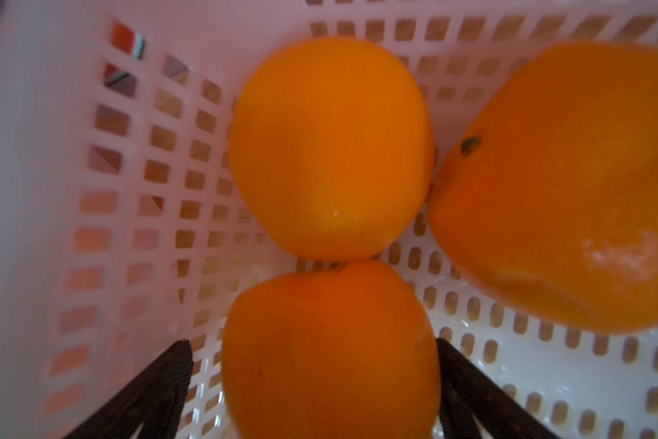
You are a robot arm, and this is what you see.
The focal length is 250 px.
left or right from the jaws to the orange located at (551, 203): right
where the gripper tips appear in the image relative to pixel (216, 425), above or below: above
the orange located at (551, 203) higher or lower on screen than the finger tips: higher
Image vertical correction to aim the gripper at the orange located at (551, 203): up
